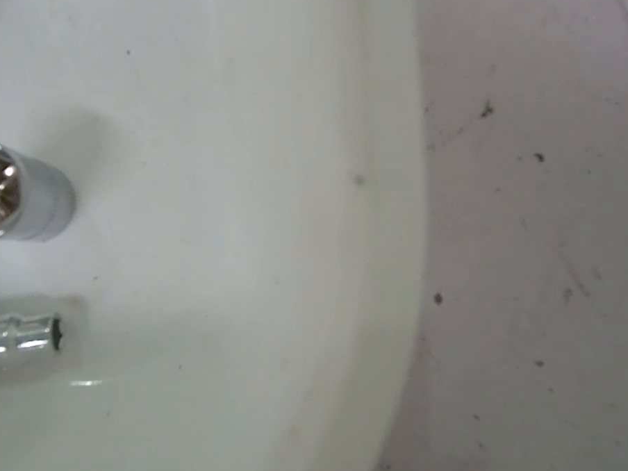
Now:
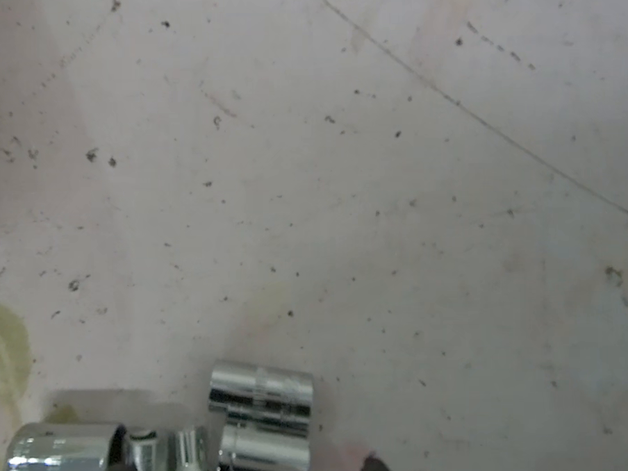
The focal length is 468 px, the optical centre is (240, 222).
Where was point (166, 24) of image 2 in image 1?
[539, 158]
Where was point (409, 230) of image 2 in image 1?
out of view
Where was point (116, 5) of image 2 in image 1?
[487, 112]
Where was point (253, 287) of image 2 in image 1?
out of view
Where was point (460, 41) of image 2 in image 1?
out of view
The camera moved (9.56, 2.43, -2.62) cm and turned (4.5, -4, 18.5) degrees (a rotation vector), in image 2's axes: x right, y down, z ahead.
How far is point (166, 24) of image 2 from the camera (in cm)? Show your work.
In image 1: (539, 158)
Lens distortion: small, but non-square pixels can throw off triangulation
Depth by eye ≈ 13.7 cm
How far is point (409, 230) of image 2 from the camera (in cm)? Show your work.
In image 1: out of view, so can't triangulate
Depth by eye ≈ 12.5 cm
